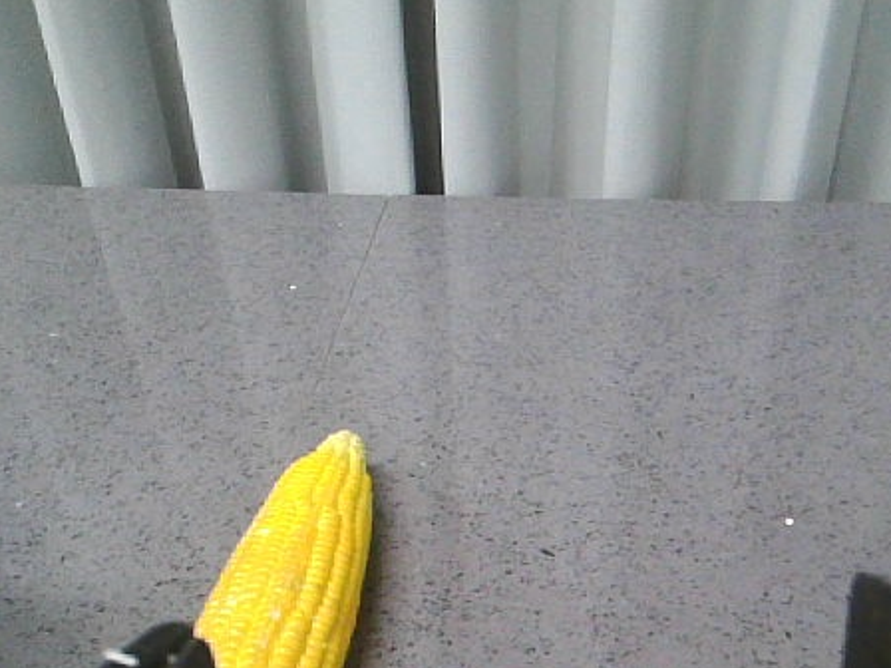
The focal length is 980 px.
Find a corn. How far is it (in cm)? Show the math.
Position in the image: (277, 619)
Opposite edges: (200, 614), (345, 651)
Apparent span = √((345 − 200)² + (651 − 614)²) = 150 px
Physical span ≈ 4.9 cm
Depth = focal length × physical span / apparent span = 980 × 4.9 / 150 = 32.0 cm
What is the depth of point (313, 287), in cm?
59.2
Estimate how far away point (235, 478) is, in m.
0.45
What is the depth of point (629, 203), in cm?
69.0
